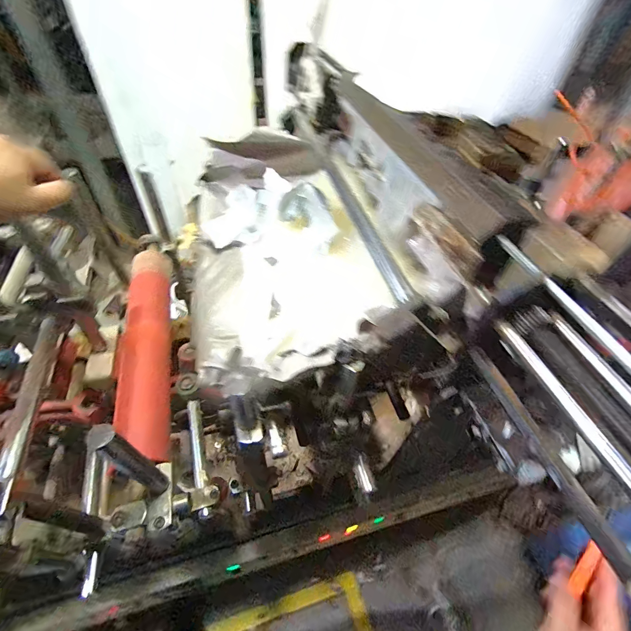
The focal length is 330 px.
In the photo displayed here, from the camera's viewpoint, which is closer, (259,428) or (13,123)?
(259,428)

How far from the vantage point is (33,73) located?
182.7 centimetres

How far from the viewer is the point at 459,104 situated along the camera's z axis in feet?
1.837

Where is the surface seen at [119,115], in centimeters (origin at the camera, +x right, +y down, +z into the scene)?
(-96.2, -97.9, 160.4)

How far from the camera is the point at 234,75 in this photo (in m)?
1.858

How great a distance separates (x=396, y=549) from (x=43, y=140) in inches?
113.74

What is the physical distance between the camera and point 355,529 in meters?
0.939

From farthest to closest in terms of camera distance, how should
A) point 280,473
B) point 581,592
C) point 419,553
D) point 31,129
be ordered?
point 31,129
point 419,553
point 280,473
point 581,592

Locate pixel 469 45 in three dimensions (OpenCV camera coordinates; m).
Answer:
(0.241, -0.422, 0.511)

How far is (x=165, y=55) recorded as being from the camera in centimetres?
161.9

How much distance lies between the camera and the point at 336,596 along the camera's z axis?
3.958 ft

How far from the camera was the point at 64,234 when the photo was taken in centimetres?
94.5

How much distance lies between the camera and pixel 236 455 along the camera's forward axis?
2.928 feet

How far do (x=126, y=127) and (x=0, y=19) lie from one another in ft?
2.481

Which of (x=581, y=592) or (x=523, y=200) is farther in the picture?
(x=581, y=592)

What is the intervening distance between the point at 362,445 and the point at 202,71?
79.72 inches

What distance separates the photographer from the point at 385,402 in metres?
0.964

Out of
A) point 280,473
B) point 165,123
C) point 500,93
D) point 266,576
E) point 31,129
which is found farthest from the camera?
point 31,129

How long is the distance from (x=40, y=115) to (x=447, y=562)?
121.92 inches

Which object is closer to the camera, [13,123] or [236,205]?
[236,205]

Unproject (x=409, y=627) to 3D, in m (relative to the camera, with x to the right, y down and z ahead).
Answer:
(0.337, 1.118, 1.171)

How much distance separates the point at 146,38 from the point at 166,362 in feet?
5.785

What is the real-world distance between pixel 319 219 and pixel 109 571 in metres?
0.864
